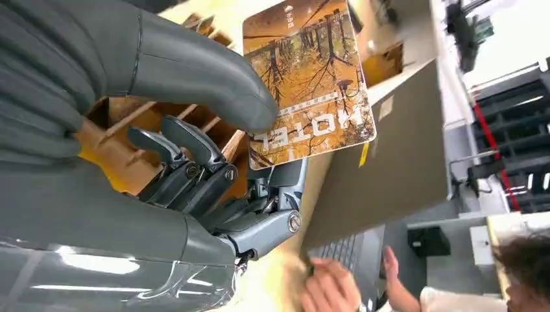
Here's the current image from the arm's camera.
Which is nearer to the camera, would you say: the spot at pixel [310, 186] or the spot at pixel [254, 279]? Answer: spot at pixel [254, 279]
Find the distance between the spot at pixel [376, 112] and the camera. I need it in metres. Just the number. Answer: 0.58
